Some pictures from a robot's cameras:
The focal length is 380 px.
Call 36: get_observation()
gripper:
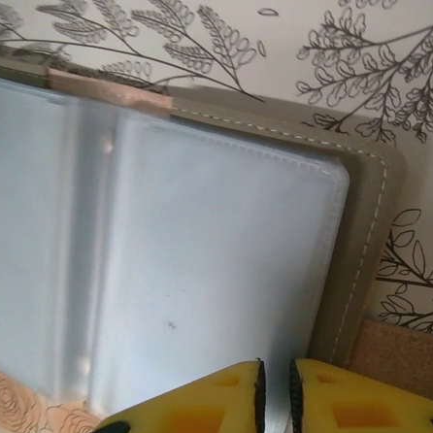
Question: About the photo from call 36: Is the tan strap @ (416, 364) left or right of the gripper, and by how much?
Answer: 33 mm to the right

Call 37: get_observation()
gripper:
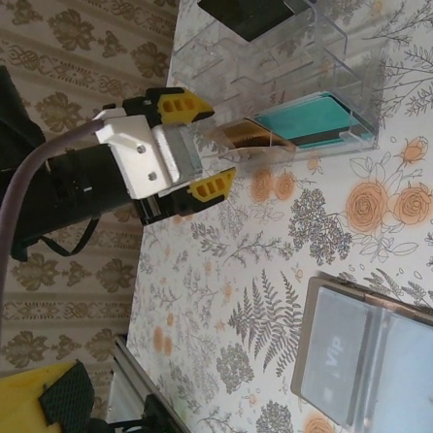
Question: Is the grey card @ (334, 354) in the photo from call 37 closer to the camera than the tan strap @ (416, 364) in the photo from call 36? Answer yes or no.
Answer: no

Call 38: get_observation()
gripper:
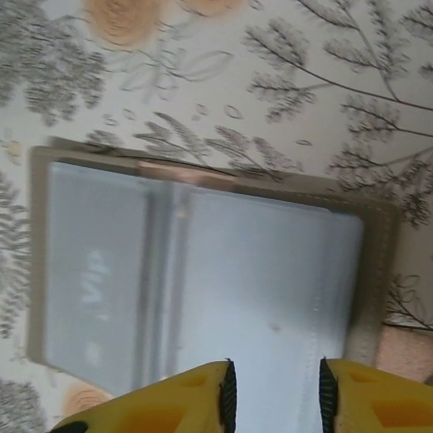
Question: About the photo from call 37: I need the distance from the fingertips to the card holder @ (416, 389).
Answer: ~180 mm

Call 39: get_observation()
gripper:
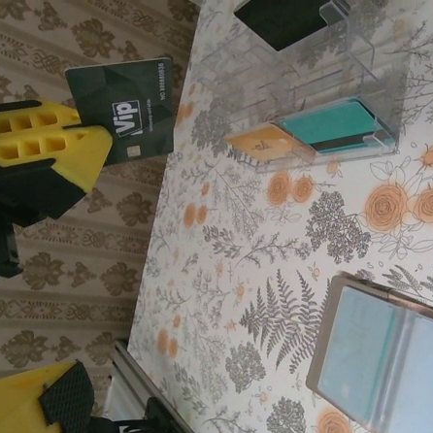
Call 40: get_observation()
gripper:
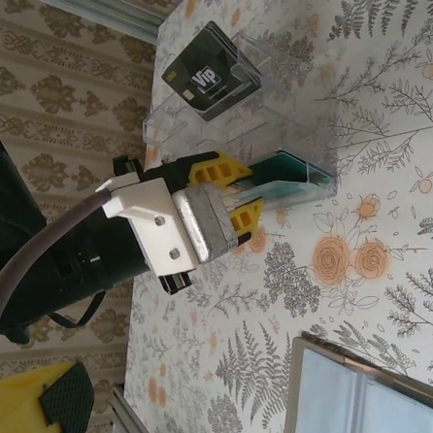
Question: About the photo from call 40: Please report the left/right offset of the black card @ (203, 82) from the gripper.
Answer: 55 mm to the left

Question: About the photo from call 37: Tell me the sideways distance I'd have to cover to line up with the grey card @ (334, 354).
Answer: 47 mm to the right

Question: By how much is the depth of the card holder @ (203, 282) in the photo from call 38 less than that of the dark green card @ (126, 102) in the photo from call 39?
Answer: 83 mm

